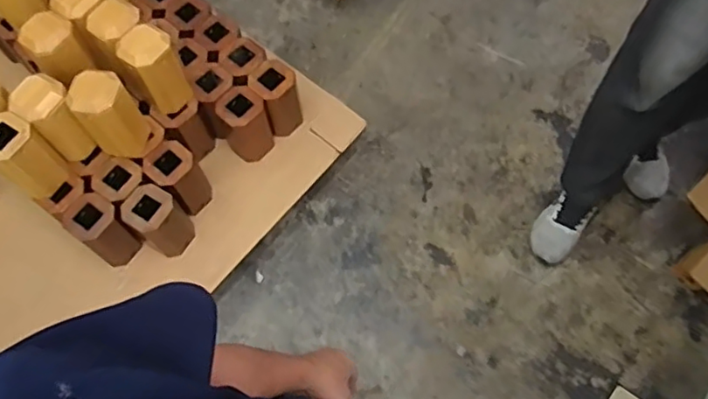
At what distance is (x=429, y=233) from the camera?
5.169 feet

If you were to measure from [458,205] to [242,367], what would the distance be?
1.148 meters

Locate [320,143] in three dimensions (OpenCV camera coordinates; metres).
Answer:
(-0.087, -0.144, 1.567)

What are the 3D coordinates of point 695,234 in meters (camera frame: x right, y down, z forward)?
(0.880, 0.091, 1.561)

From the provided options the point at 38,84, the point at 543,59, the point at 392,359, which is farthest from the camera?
the point at 543,59

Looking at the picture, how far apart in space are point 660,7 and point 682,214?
2.346 ft

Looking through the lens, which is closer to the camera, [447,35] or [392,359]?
[392,359]

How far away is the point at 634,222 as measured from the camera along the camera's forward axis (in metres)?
1.589

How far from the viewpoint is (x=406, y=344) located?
1.448 m

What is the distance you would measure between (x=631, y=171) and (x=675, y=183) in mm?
143

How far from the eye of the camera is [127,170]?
1.382 m

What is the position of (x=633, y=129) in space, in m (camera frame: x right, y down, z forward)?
(0.597, -0.149, 1.294)

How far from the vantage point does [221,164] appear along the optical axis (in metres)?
1.579

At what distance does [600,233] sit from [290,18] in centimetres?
112.2

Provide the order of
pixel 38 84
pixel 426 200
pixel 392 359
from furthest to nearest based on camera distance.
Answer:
pixel 426 200 > pixel 392 359 > pixel 38 84

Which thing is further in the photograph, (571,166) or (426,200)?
(426,200)

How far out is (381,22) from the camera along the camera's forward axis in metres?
1.884

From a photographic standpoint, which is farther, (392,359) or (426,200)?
(426,200)

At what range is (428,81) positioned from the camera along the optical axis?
1.771 metres

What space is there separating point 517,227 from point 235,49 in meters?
0.854

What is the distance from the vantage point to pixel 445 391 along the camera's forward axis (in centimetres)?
138.2

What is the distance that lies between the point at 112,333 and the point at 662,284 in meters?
1.475

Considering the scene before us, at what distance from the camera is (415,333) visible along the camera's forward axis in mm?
1461
